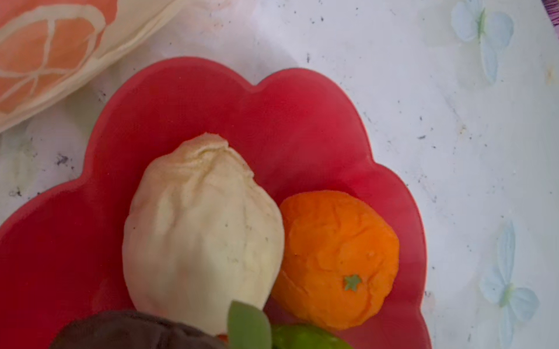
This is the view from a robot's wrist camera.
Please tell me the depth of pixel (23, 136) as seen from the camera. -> About 151 millimetres.
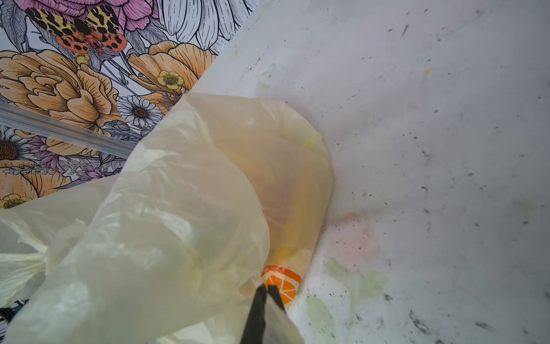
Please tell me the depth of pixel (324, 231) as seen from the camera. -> About 202 millimetres.
